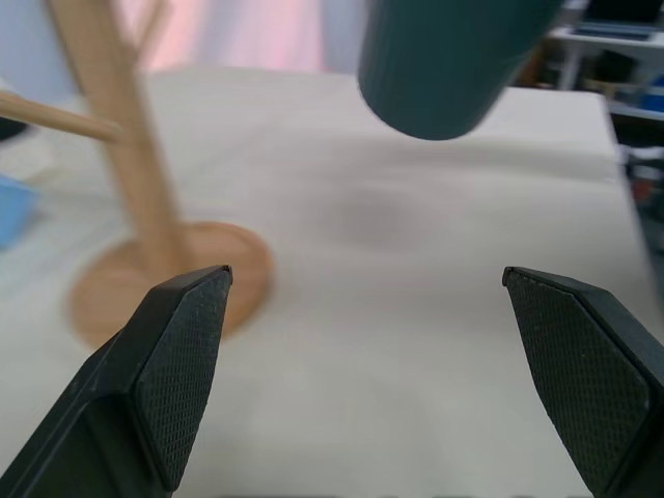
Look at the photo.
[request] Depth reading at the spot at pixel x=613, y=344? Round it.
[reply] 7 centimeters
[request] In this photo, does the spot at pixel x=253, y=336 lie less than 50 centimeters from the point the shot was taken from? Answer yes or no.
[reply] Yes
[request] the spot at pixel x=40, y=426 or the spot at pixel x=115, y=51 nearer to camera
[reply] The spot at pixel x=40, y=426
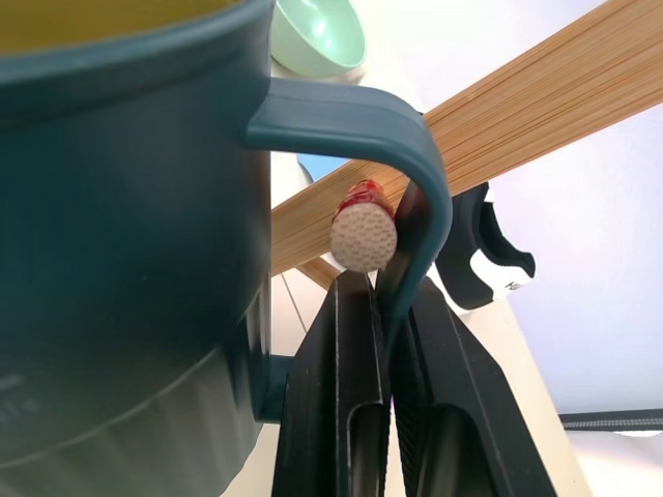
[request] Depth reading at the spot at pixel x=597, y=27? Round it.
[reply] 9 centimeters
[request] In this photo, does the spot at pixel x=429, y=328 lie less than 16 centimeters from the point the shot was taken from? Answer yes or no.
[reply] Yes
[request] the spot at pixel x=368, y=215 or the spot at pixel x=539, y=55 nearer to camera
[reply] The spot at pixel x=368, y=215
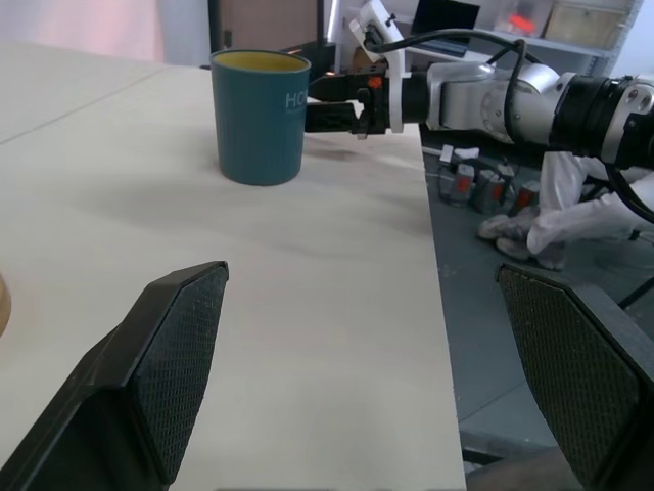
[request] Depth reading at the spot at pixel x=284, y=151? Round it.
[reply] 34 centimeters
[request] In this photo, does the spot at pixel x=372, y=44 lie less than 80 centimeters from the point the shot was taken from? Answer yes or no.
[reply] Yes
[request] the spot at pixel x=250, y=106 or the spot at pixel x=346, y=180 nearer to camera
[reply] The spot at pixel x=250, y=106
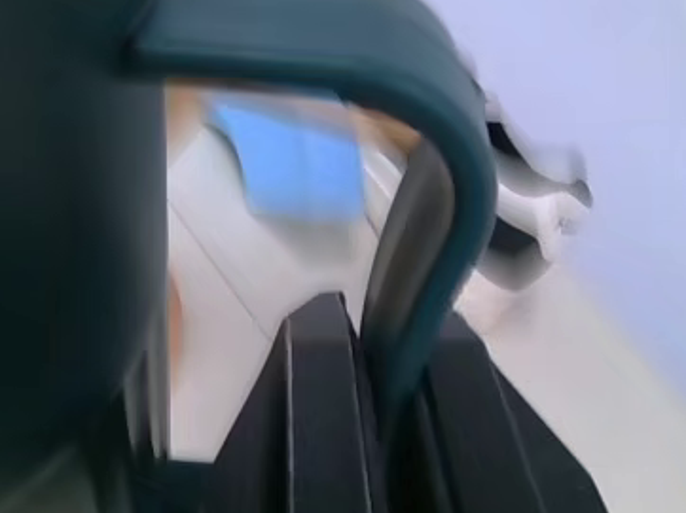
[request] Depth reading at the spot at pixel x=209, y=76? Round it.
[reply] 6 centimeters
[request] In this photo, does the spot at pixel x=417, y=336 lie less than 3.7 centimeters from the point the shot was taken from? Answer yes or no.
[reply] No
